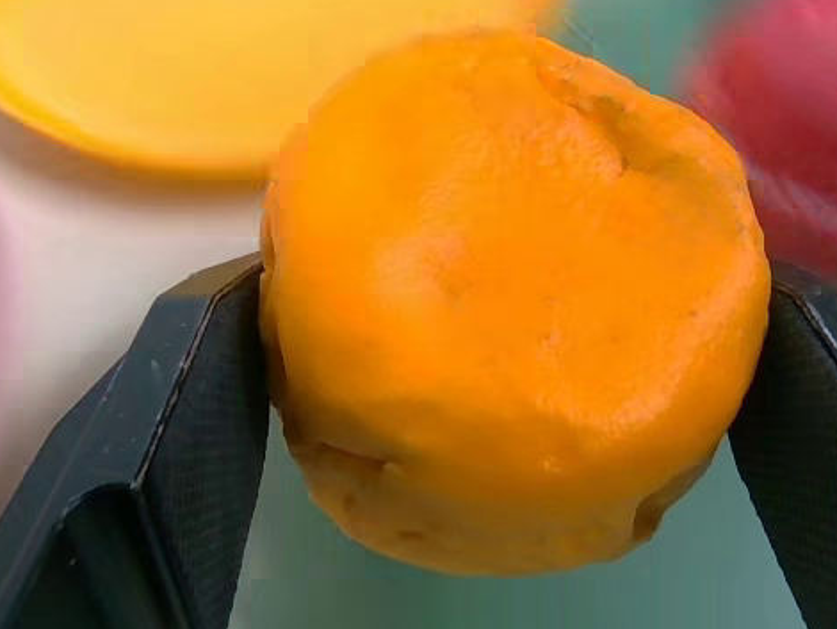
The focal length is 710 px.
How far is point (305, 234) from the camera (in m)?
0.075
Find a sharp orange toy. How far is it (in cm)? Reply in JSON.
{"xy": [511, 298], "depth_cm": 7.3}
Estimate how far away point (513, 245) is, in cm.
7.6
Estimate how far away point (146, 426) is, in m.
0.062
